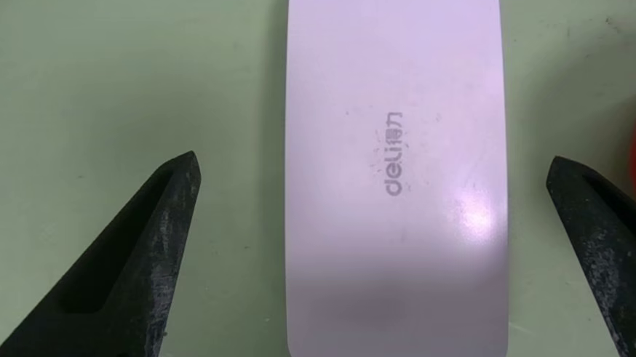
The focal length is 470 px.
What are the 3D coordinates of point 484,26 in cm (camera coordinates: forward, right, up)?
(12.7, 4.6, 4.2)

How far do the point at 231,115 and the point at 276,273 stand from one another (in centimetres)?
5.7

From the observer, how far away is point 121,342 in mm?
76

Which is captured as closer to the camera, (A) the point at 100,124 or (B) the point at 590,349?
(B) the point at 590,349

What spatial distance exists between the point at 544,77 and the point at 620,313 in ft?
0.290

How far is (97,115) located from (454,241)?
13.4 centimetres

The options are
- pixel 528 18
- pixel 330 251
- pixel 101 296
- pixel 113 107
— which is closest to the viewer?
pixel 101 296

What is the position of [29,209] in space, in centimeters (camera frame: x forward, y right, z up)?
(17.5, -10.6, -1.1)

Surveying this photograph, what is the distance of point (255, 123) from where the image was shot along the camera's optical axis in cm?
16.5

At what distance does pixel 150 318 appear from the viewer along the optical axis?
0.291 ft

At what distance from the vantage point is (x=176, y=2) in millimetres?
173

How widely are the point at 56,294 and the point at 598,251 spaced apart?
103mm

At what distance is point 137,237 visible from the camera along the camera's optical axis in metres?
0.092

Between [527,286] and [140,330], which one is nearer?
[140,330]

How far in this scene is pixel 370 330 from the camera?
126mm

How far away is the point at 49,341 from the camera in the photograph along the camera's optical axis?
0.070 metres

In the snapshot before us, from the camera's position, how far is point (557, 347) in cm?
14.4

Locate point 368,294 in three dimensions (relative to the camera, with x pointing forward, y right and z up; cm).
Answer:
(12.6, 1.4, -3.1)

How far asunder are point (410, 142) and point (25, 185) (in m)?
0.143

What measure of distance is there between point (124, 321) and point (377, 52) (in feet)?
0.301

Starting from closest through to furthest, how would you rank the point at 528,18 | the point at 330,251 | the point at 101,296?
1. the point at 101,296
2. the point at 330,251
3. the point at 528,18

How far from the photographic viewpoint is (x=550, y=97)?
0.150m
